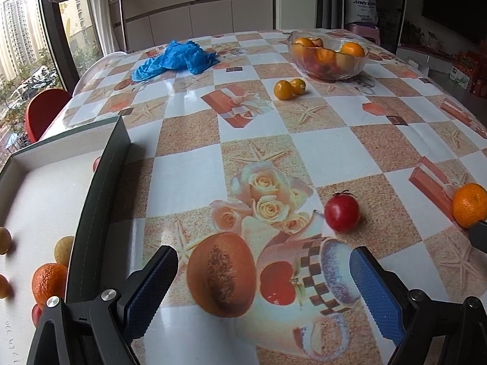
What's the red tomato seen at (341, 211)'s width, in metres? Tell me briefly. Around 0.022 metres, I'd say.
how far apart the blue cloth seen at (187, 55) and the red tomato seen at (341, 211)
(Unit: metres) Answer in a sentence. That's roughly 0.330 metres.
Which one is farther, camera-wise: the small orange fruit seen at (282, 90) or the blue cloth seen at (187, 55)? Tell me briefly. The blue cloth, I'd say.
